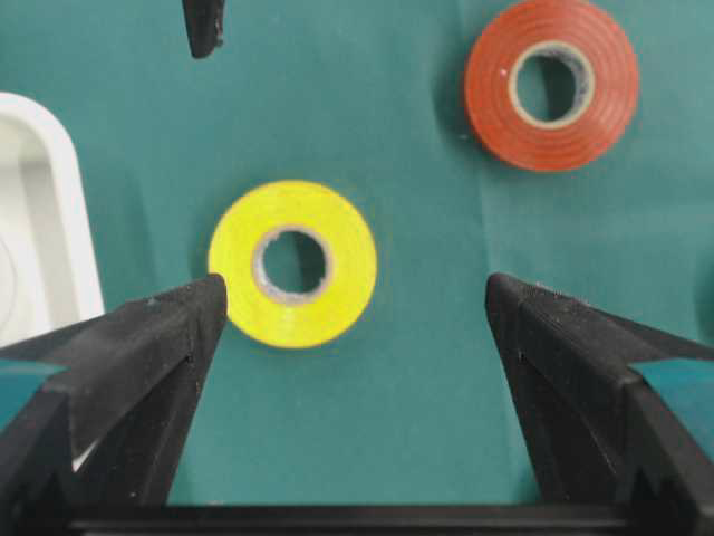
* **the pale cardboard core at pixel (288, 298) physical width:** 37 mm.
